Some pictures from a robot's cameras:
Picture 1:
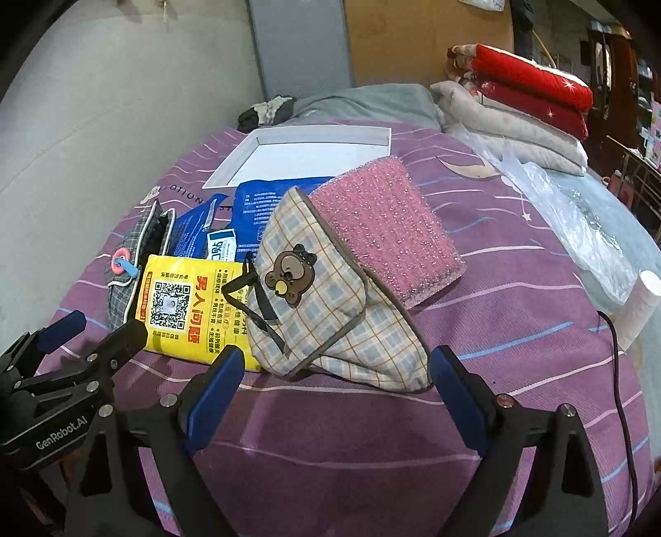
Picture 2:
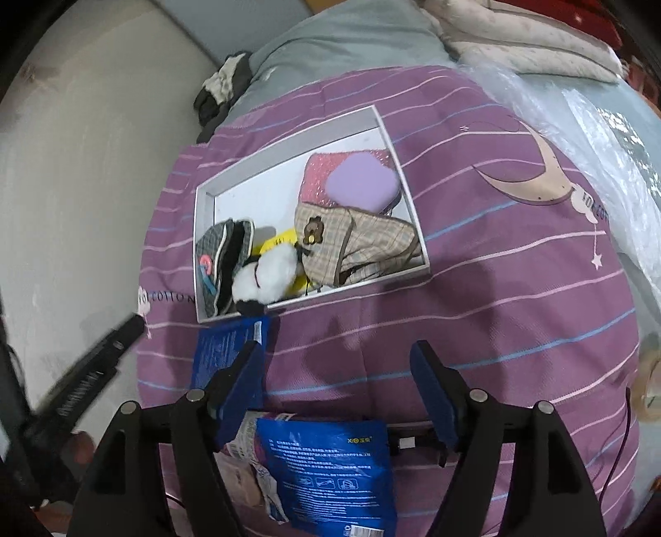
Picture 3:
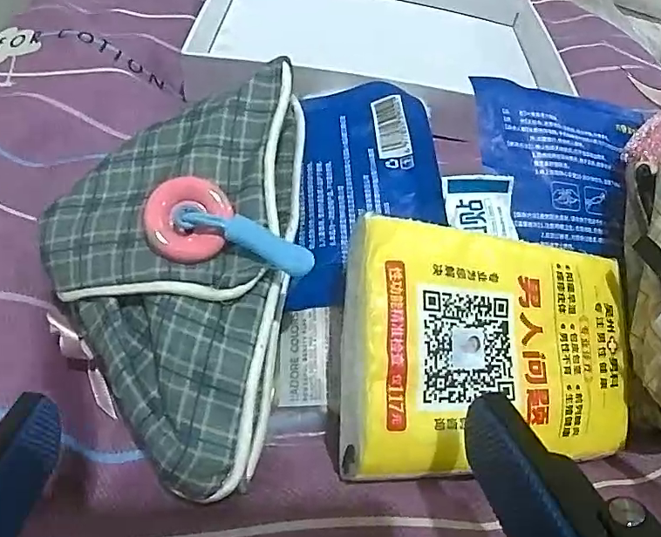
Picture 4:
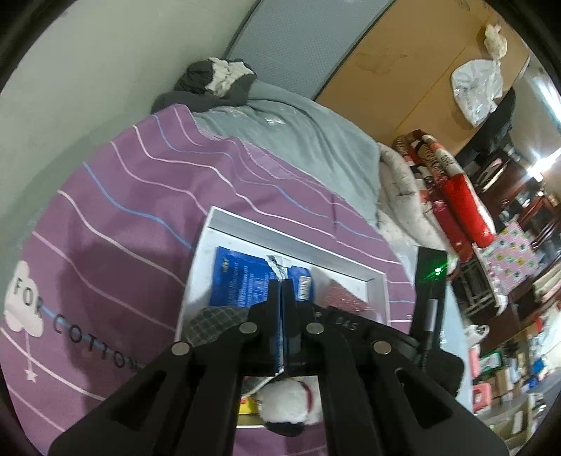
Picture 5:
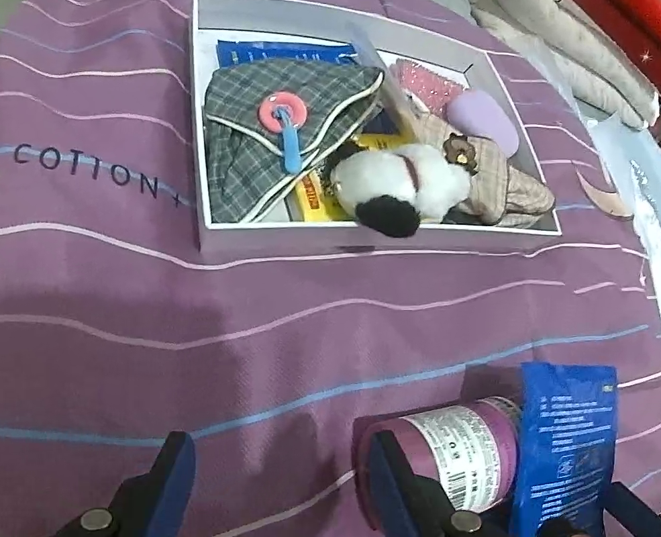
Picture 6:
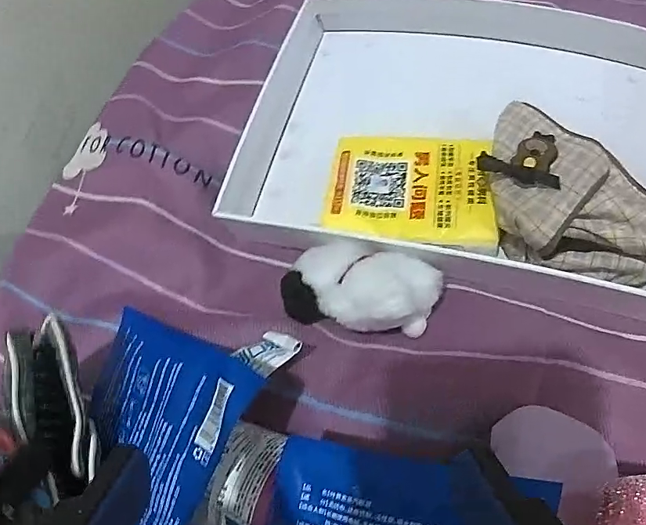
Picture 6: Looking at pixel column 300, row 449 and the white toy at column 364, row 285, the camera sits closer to pixel column 300, row 449.
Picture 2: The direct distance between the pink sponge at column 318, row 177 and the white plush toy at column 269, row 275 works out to 12 centimeters.
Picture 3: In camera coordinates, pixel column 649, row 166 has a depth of 17 centimeters.
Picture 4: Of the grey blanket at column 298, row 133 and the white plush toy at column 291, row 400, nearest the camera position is the white plush toy.
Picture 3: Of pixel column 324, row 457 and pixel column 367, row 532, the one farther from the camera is pixel column 324, row 457.
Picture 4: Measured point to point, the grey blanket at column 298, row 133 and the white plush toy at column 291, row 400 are 54 centimeters apart.
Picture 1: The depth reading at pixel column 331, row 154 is 40 centimeters.
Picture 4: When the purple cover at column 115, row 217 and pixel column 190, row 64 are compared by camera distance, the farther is pixel column 190, row 64.
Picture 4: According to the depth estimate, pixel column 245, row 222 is 21 centimeters from the camera.
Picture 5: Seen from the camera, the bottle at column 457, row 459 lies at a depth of 15 centimeters.
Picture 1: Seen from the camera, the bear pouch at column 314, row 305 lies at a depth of 12 centimeters.
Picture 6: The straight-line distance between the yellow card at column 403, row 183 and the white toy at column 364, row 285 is 8 centimeters.
